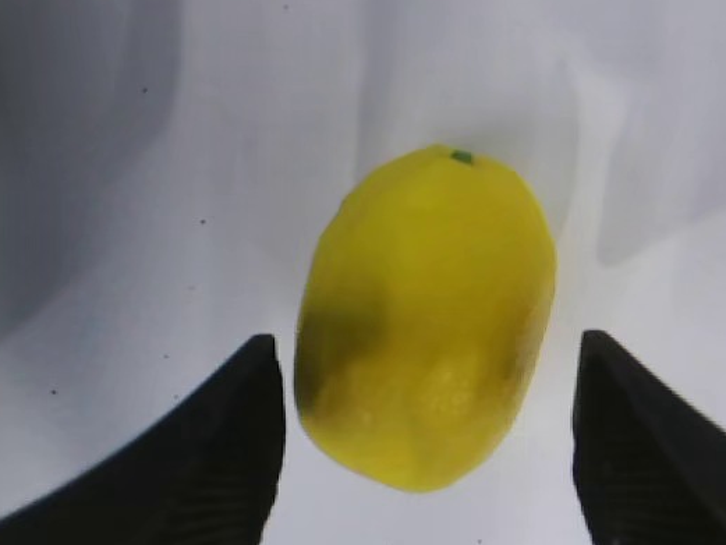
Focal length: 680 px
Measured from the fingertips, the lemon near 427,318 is 1.1 cm away.
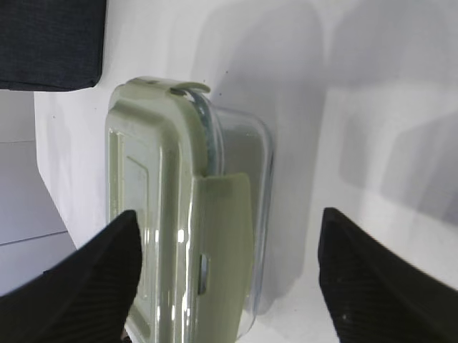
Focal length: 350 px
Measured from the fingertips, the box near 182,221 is 2.9 cm away.
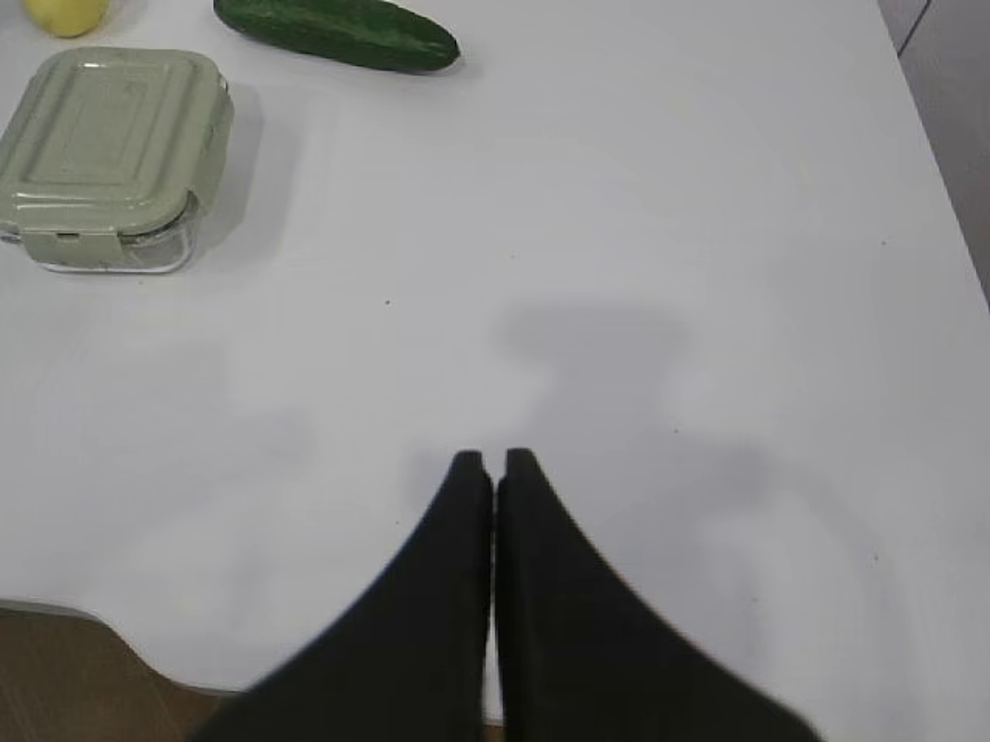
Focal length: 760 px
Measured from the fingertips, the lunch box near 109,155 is 35.9 cm away.
